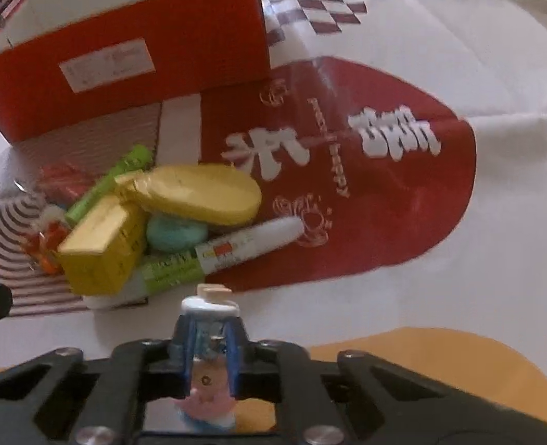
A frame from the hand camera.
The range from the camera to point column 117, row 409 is 60 mm.
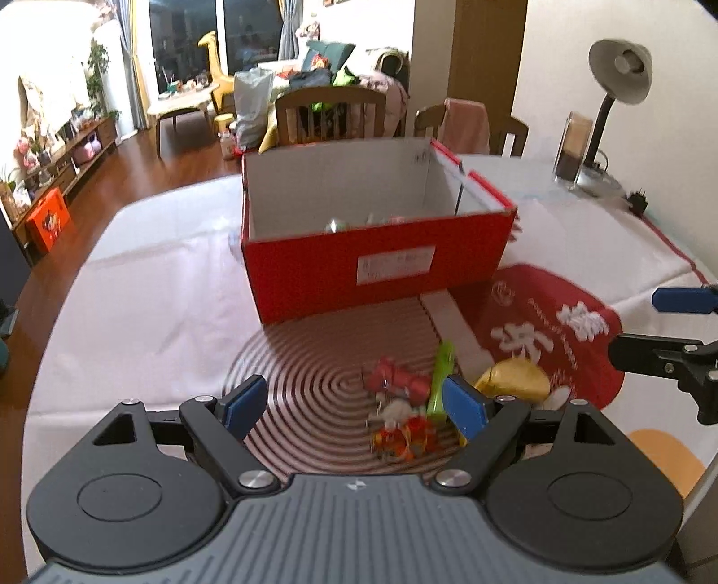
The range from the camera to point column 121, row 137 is 3195 mm.
